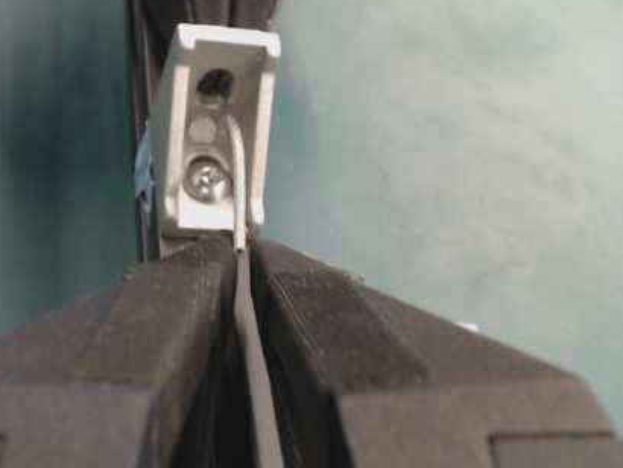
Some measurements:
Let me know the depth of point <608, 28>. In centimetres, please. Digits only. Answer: 32.5
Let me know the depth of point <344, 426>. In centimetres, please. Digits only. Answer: 8.3
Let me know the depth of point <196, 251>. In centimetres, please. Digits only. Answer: 15.3
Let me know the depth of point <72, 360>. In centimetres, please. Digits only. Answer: 10.2
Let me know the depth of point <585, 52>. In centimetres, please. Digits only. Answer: 31.4
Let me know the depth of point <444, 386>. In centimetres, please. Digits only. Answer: 8.8
